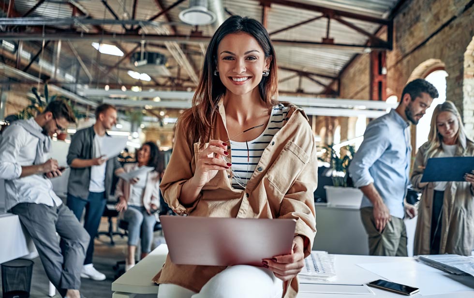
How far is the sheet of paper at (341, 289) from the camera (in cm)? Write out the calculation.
Endpoints: (299, 287), (370, 289)
Real size ~ 24.0 cm
Size in the image = sqrt((370 - 299)**2 + (289 - 287)**2) = 71 px
Focal length ~ 370 px
Depth = focal length * real size / size in the image = 370 * 24.0 / 71 = 125.1 cm
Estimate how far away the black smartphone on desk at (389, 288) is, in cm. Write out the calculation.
Endpoints: (370, 281), (416, 293)
Real size ~ 16.0 cm
Size in the image = sqrt((416 - 370)**2 + (293 - 281)**2) = 48 px
Depth = focal length * real size / size in the image = 370 * 16.0 / 48 = 123.3 cm
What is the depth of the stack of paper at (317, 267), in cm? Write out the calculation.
Endpoints: (298, 274), (336, 274)
Real size ~ 14.5 cm
Size in the image = 336 - 298 = 38 px
Depth = focal length * real size / size in the image = 370 * 14.5 / 38 = 141.2 cm
